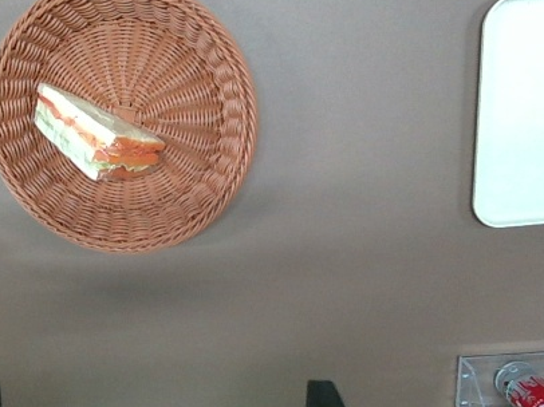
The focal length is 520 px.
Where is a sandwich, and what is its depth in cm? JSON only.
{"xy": [105, 145], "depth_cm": 49.5}
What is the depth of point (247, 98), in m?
0.549
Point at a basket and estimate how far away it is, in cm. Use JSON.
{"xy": [129, 44], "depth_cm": 57.5}
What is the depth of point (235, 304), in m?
0.668
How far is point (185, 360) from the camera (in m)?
0.692
